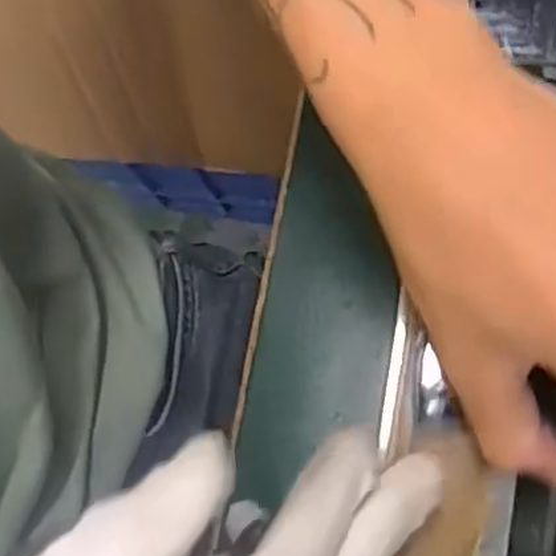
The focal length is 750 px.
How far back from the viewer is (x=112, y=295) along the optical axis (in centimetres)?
43.2

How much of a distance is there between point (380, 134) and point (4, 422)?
215 millimetres

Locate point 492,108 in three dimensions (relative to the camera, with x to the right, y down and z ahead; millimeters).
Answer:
(57, -45, 193)

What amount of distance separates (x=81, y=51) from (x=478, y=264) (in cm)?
39.3

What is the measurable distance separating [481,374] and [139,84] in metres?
0.392

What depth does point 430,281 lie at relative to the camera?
0.667 ft

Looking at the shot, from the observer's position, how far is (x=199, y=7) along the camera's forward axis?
0.471 meters

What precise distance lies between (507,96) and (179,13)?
324 mm

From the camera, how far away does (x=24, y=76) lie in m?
0.532

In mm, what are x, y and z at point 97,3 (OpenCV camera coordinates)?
(-103, -162, 475)

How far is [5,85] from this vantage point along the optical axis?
54.0 centimetres

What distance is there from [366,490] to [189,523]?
0.051 metres

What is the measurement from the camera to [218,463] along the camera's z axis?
0.668 ft

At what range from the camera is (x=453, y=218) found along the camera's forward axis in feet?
0.613

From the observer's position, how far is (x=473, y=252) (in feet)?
0.612

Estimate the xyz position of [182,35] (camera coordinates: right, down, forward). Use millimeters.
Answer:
(-56, -152, 493)

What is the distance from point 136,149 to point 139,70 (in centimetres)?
7.5

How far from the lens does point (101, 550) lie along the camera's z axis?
19.4 centimetres
